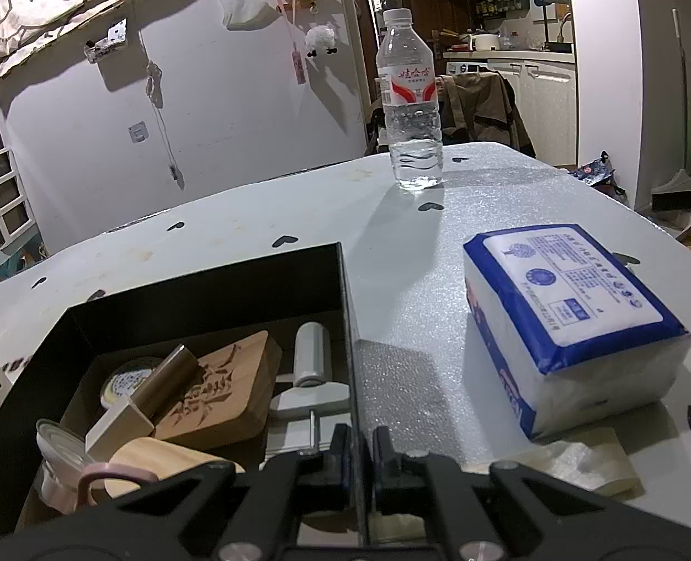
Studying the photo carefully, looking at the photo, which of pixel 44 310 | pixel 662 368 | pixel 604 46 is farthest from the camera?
pixel 604 46

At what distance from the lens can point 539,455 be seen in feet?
0.512

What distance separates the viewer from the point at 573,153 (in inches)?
66.03

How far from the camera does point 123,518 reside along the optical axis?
0.178 feet

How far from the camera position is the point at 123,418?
7.26 inches

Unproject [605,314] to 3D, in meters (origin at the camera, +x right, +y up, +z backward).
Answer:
(0.115, -0.012, -0.156)

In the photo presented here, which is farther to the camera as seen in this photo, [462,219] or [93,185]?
[93,185]

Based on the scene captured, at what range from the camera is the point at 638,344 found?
0.142 meters

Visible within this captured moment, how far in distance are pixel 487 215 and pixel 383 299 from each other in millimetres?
165

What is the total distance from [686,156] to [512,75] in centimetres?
112.6

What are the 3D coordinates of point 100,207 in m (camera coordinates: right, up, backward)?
(-0.776, 0.254, -1.133)

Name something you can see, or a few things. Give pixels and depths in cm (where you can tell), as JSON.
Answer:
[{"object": "folded pale sheet", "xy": [576, 458], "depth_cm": 14.5}, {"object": "white roller", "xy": [313, 353], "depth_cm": 21.0}, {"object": "water bottle", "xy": [413, 116]}, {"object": "black box", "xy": [201, 294], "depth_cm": 23.8}, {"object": "carved wooden block", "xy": [223, 393], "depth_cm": 19.0}, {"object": "round tin", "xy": [126, 385]}]

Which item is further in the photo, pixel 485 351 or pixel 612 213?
pixel 612 213

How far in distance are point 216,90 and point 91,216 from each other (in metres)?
0.559

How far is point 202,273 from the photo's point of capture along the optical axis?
0.759 feet

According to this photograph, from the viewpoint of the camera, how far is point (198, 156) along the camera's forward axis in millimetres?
1130

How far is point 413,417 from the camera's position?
196mm

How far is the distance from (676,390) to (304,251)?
22.6 cm
